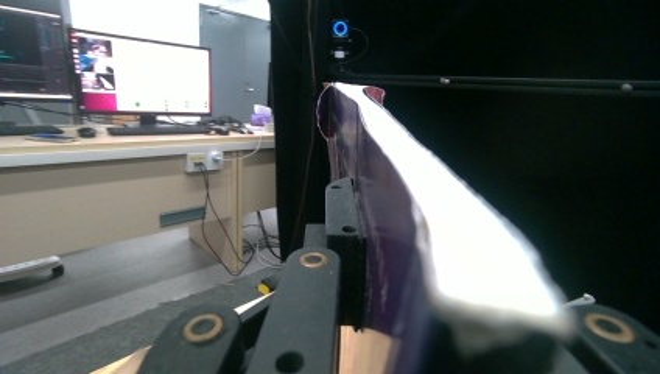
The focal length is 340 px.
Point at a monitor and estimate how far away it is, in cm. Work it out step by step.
Pixel: (143, 77)
Edge pixels: (134, 115), (145, 39)
Size in pixels = sqrt((145 - 134)**2 + (115 - 39)**2) = 77 px
True size ~ 36.2 cm
Depth = focal length * true size / size in pixels = 340 * 36.2 / 77 = 159.8 cm
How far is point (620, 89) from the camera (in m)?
0.85
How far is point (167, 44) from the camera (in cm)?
166.6
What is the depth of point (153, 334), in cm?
134.0
